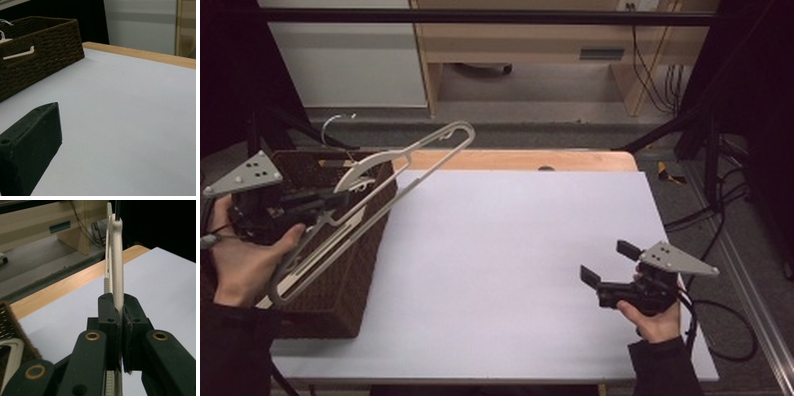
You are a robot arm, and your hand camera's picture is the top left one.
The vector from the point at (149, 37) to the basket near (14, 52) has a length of 134.9 cm.
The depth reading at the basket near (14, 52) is 44.6 cm.
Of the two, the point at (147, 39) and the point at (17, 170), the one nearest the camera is the point at (17, 170).
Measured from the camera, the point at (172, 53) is 148.1 cm away.
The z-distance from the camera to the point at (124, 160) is 25.7 cm.
